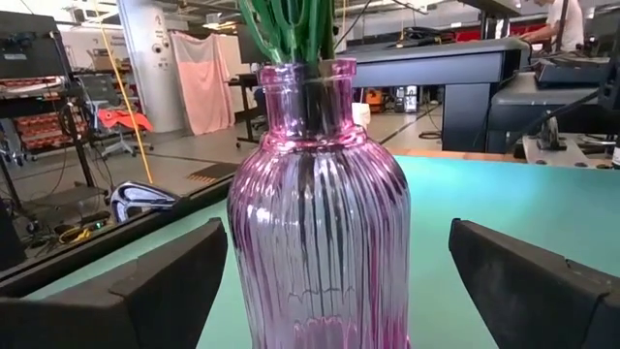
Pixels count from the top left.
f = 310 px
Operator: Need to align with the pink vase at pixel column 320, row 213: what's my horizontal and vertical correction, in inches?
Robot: Left 0.3 inches, up 0.6 inches
